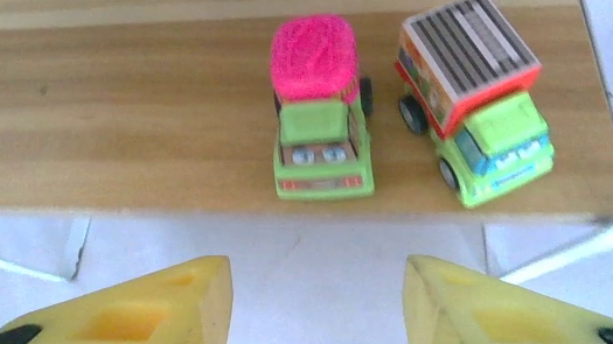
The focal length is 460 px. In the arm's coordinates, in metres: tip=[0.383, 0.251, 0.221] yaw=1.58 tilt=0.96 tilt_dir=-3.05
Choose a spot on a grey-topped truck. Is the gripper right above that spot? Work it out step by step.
Grey-topped truck: pixel (475, 98)
Spot straight below the gripper: (356, 329)
Offset right in the picture: about 0.039 m
Offset up in the picture: about 0.046 m
Picture right, in the arm's axes = (cos(yaw), sin(yaw)) = (cos(1.58), sin(1.58)) = (-0.009, 1.000)
Picture up, in the arm's axes = (-sin(yaw), cos(yaw)) = (-1.000, -0.009)
Move = offset right * picture right + offset up * picture up = 0.039 * (-0.009, 1.000) + 0.046 * (-1.000, -0.009) = (-0.046, 0.039) m
Target = tip + move = (0.383, 0.251) + (-0.046, 0.039) = (0.337, 0.290) m
Distance to move = sqrt((-0.046)^2 + 0.039^2) = 0.060 m
Lined up (within 0.02 m)? 0.060 >= 0.02, so no
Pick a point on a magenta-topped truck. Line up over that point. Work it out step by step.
Magenta-topped truck: pixel (320, 104)
Spot straight below the gripper: (356, 329)
Offset right in the picture: about -0.002 m
Offset up in the picture: about 0.048 m
Picture right, in the arm's axes = (cos(yaw), sin(yaw)) = (cos(1.58), sin(1.58)) = (-0.009, 1.000)
Picture up, in the arm's axes = (-sin(yaw), cos(yaw)) = (-1.000, -0.009)
Move = offset right * picture right + offset up * picture up = -0.002 * (-0.009, 1.000) + 0.048 * (-1.000, -0.009) = (-0.048, -0.002) m
Target = tip + move = (0.383, 0.251) + (-0.048, -0.002) = (0.335, 0.249) m
Distance to move = sqrt((-0.048)^2 + (-0.002)^2) = 0.048 m
Lined up before the move (within 0.02 m)? 0.048 >= 0.02, so no
